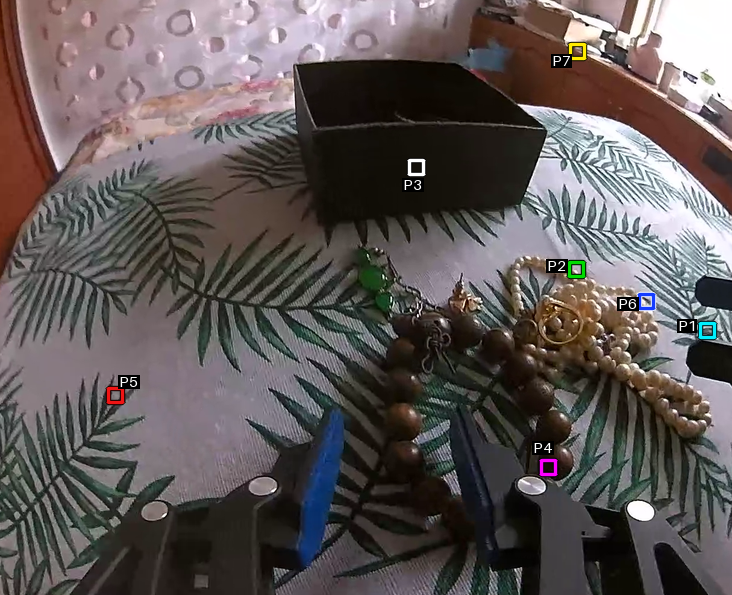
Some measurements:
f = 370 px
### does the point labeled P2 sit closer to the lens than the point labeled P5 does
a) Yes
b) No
b

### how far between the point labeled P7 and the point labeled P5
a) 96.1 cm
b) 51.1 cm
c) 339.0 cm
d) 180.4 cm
d

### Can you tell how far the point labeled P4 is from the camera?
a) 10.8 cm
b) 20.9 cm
a

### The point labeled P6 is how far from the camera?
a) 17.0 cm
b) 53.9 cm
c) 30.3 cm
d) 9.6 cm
a

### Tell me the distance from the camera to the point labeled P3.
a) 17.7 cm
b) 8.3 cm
a

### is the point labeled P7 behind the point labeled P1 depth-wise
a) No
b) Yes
b

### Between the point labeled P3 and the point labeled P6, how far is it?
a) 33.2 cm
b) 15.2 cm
b

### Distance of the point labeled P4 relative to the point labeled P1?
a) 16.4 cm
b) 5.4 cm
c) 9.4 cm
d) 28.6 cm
a

